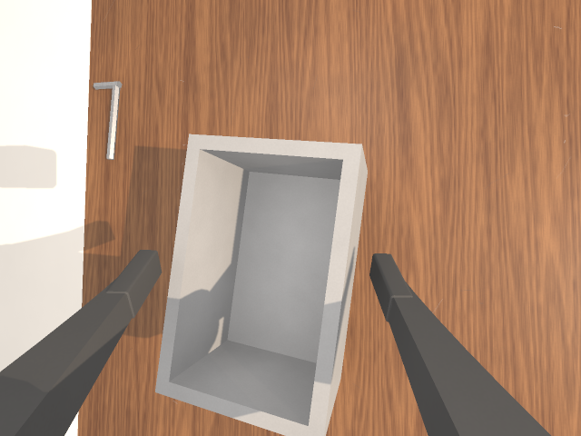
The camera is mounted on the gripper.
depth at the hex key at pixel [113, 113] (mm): 230
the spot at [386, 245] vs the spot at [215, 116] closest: spot at [386, 245]
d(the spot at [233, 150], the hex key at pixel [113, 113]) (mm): 146
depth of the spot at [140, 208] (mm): 225
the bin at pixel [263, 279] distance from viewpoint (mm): 194
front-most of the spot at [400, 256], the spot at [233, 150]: spot at [233, 150]
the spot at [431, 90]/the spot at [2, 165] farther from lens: spot at [2, 165]
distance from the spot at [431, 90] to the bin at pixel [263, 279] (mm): 146
